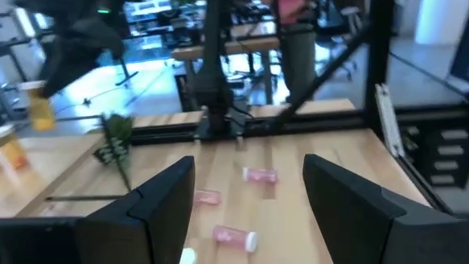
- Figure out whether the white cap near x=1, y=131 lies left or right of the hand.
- left
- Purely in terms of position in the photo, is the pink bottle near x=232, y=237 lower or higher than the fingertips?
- lower
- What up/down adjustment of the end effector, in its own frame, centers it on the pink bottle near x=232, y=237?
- down: 23.4 cm
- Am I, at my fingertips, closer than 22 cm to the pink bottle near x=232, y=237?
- no
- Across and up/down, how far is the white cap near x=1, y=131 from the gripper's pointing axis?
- left: 32.3 cm; down: 8.0 cm
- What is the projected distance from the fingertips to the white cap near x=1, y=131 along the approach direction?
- 23.5 cm
